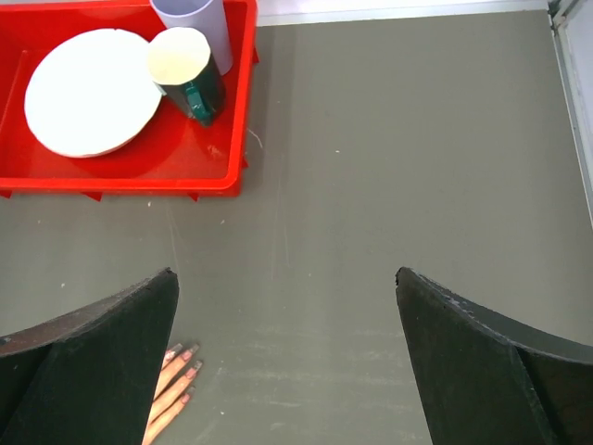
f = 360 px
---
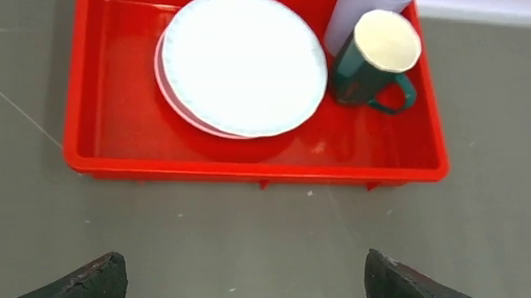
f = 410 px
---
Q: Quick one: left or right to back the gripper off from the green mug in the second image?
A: left
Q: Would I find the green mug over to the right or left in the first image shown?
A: left
